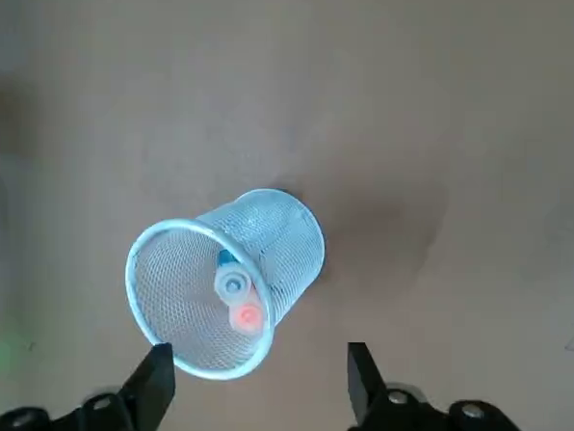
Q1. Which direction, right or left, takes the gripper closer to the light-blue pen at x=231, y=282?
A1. Left

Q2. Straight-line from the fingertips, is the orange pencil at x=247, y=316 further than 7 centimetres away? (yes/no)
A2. No

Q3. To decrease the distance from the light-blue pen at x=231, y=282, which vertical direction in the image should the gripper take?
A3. Up

